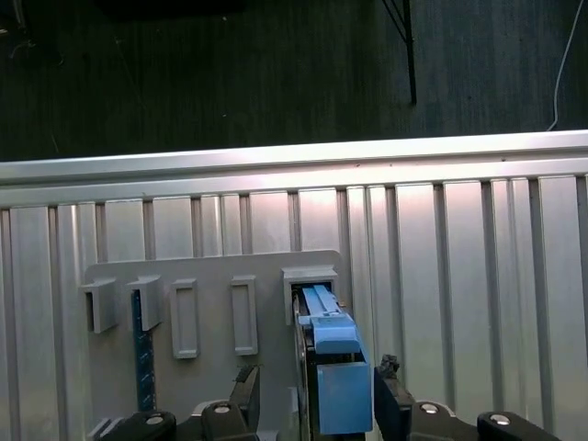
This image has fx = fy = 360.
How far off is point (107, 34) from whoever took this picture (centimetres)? 111.2 centimetres.
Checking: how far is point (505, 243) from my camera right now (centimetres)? 29.7 centimetres.
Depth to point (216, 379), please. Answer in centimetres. 28.6 centimetres.
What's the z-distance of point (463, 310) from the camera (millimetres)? 296 millimetres.
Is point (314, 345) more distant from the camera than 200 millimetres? No.
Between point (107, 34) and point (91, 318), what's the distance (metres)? 1.153 metres.
